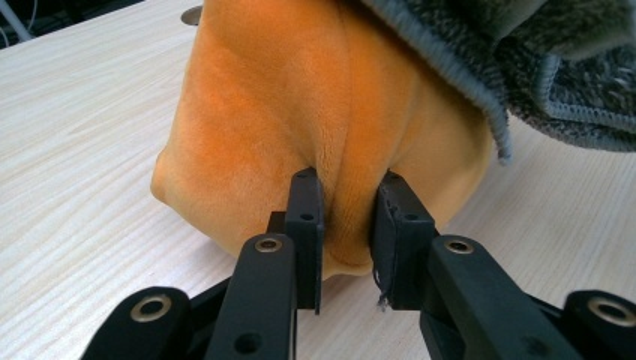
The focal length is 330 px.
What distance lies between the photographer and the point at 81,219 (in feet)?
0.60

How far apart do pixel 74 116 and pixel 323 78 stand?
0.23 meters

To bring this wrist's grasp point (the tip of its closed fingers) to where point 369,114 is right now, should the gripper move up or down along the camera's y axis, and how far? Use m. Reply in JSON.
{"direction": "up", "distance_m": 0.028}

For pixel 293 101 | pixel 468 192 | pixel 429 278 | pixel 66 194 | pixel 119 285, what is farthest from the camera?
pixel 66 194

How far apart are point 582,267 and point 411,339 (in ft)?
0.32

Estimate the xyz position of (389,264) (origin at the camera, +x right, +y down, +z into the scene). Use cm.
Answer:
(1.7, 2.1, 8.0)

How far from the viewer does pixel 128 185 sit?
7.82 inches

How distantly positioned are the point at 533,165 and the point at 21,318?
0.942 feet

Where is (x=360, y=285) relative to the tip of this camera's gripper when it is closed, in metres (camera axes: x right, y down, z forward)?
(0.011, 0.044, 0.044)

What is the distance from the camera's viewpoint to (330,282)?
0.521ft

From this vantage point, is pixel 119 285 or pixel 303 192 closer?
pixel 303 192

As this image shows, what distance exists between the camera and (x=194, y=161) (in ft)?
0.37

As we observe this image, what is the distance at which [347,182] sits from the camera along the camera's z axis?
0.09 meters

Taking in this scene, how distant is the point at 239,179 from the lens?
107mm

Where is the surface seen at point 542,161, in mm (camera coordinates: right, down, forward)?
(143, -12, 206)

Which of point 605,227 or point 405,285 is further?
point 605,227

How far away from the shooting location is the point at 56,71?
0.920ft

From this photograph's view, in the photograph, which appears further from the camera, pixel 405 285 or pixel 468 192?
pixel 468 192

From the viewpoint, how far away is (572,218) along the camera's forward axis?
17.9 centimetres

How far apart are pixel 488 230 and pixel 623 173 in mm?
103

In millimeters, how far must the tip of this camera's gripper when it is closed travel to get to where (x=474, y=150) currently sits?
52

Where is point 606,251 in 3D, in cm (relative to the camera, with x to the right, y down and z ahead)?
(14.9, 3.7, 16.7)

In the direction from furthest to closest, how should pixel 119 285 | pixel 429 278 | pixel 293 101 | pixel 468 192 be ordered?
pixel 119 285 > pixel 468 192 > pixel 293 101 > pixel 429 278

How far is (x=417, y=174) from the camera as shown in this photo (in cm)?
11.2

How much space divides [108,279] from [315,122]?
0.14 metres

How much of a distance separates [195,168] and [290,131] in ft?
0.13

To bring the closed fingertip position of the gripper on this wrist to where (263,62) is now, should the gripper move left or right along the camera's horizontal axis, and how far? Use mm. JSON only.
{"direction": "left", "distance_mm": 28}
